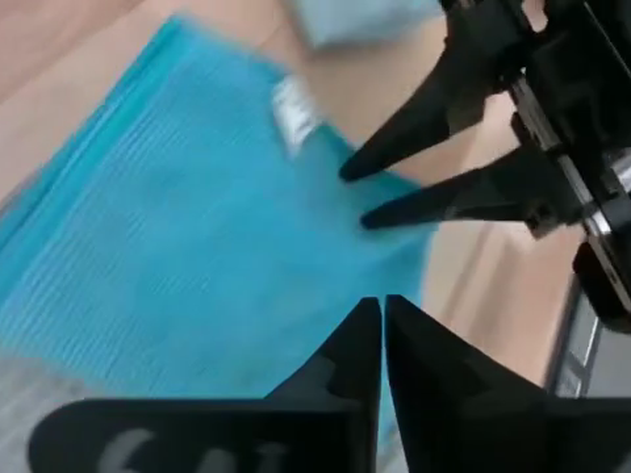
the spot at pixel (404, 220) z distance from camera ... 19.0 centimetres
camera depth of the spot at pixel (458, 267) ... 25.6 centimetres
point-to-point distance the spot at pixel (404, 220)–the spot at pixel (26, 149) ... 14.6 centimetres
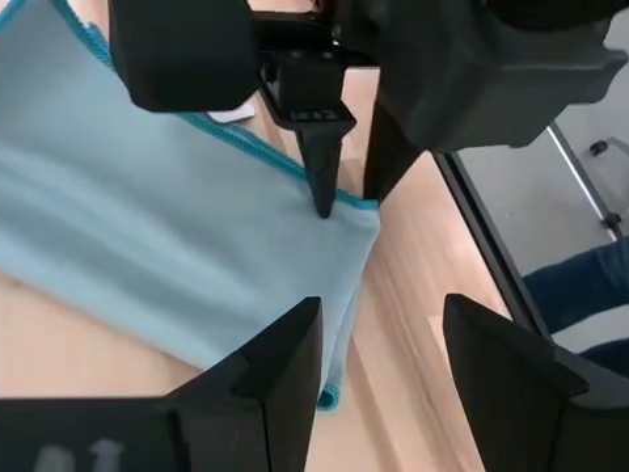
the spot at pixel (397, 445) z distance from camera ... 18.6 centimetres
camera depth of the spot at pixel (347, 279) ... 21.4 centimetres
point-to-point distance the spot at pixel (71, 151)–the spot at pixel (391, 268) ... 16.5 centimetres
